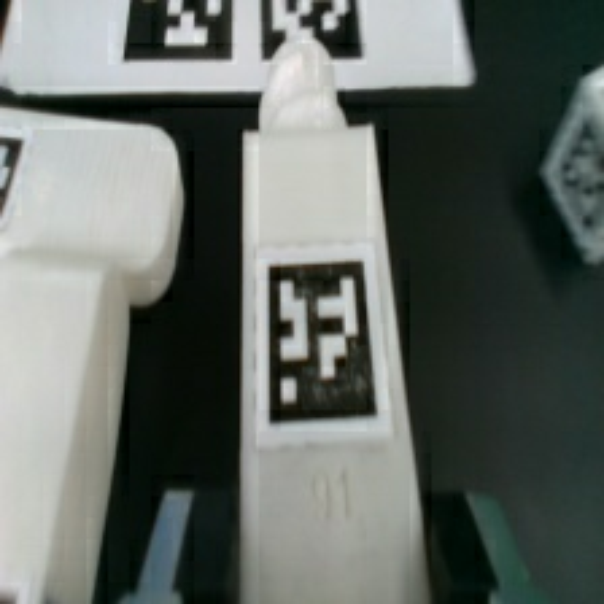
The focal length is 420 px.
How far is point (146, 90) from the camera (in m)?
0.190
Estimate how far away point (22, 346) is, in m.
0.120
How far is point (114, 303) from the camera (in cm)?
13.4
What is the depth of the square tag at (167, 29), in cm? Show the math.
Physical span ≈ 4.8 cm
Edges: (128, 29), (230, 29)
Apparent span = 230 - 128 = 102 px
Depth = focal length · physical span / apparent span = 420 · 4.8 / 102 = 19.8 cm
